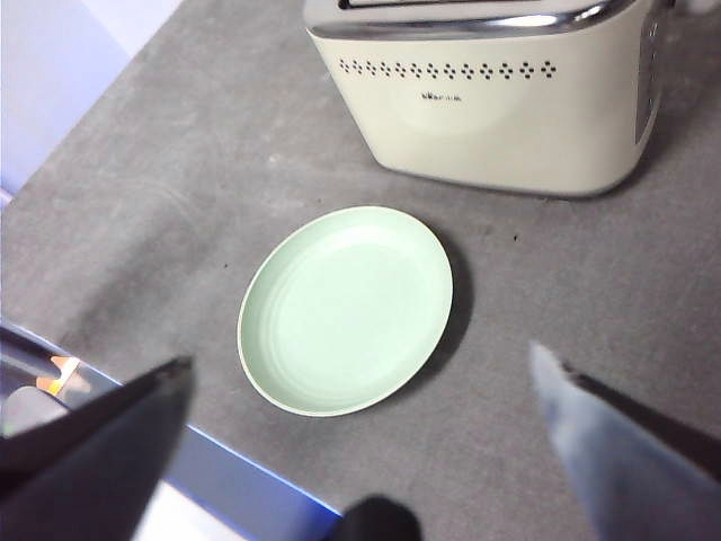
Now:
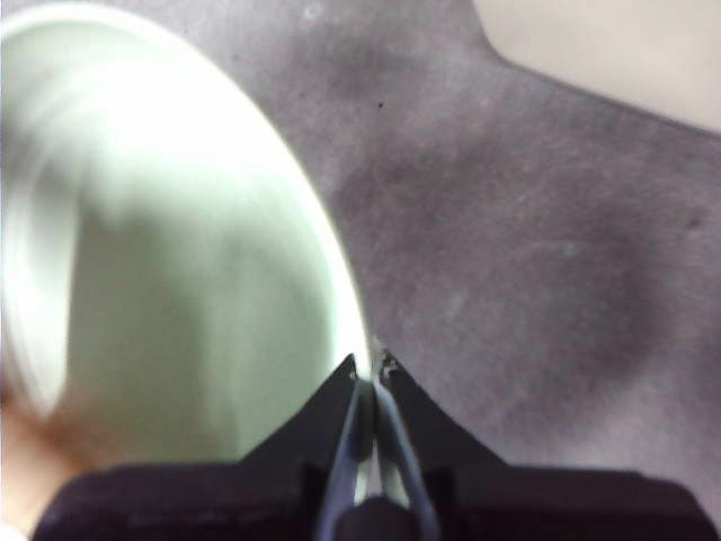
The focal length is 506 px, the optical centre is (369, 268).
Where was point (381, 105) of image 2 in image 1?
[318, 199]
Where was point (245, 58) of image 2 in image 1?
[229, 184]
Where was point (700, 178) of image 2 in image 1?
[487, 213]
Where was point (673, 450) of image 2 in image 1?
[487, 343]
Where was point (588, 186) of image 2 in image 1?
[434, 224]
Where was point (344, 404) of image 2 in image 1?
on the gripper
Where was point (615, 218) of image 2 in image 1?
[448, 236]
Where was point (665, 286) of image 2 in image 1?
[475, 265]
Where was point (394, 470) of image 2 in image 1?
on the gripper
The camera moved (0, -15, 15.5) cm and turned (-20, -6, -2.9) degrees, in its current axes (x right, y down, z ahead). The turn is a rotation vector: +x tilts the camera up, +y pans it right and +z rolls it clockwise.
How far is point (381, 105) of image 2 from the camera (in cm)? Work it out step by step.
Match in image 1: (318, 199)
Lens distortion: small
Corrected for the turn = (318, 199) rotated by (20, 6, 2.9) degrees = (378, 1)
Shift in y = 1 - 105 = -104 px
Pixels from centre = 1 - 268 = -267 px
Depth = (focal length * move down - pixels from centre * move ahead) / shift = (506 * (-15) - (-267) * 15.5) / (-104) = (-7590 - (-4138.5)) / (-104) = -3451.5 / (-104) = 33.2 cm
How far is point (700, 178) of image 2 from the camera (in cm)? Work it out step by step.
Match in image 1: (487, 213)
Lens distortion: small
Corrected for the turn = (487, 213) rotated by (20, 6, 2.9) degrees = (569, 22)
Shift in y = 22 - 178 = -156 px
Pixels from centre = 22 - 268 = -246 px
Depth = (focal length * move down - pixels from centre * move ahead) / shift = (506 * (-15) - (-246) * 15.5) / (-156) = (-7590 - (-3813)) / (-156) = -3777 / (-156) = 24.2 cm
